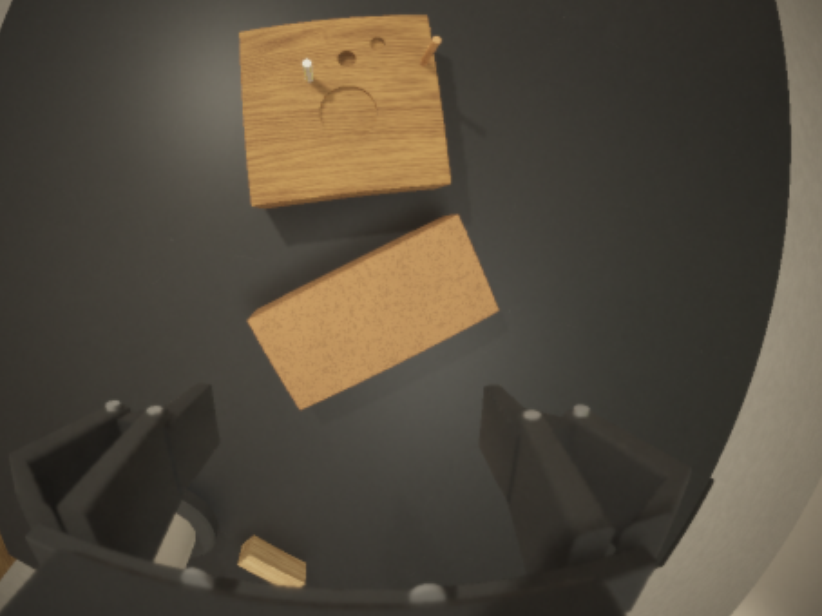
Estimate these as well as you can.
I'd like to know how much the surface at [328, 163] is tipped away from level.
Approximately 0 deg.
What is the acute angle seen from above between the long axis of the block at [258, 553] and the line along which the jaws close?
Approximately 42 deg.
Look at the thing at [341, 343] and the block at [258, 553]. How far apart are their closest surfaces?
Approximately 17.7 cm.
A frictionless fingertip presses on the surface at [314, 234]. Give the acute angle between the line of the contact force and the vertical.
Approximately 0 deg.
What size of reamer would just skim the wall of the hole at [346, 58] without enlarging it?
Approximately 1.3 cm.
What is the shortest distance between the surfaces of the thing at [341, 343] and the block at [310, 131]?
Approximately 2.2 cm.
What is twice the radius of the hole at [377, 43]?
Approximately 1.0 cm.
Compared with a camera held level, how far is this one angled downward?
Approximately 74 deg.
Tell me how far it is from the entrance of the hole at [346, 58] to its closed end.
Approximately 0.7 cm.
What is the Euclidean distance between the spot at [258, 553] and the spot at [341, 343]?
Approximately 24.0 cm.
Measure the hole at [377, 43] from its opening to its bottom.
Approximately 0.5 cm.
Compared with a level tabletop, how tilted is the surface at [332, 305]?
Approximately 0 deg.
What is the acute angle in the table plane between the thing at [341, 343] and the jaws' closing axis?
Approximately 26 deg.
